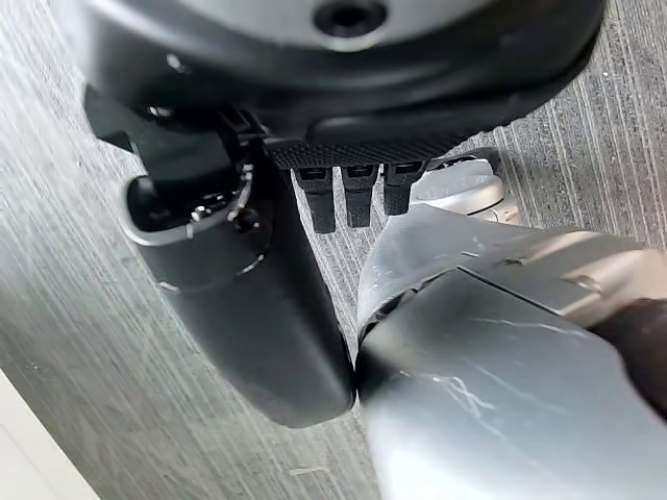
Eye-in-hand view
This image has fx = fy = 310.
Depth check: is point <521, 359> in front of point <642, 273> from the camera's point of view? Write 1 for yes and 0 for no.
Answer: 1
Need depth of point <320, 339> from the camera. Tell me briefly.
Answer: Point <320, 339> has a depth from the camera of 9.0 centimetres.
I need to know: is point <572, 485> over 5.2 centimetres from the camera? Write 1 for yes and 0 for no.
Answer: 1
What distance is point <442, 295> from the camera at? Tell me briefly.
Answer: Point <442, 295> is at a depth of 11.0 centimetres.
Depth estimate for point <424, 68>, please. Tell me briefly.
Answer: The distance from the camera to point <424, 68> is 5.1 centimetres.
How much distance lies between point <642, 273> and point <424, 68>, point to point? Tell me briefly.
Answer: Straight-line distance, point <642, 273> to point <424, 68>: 11.1 centimetres.
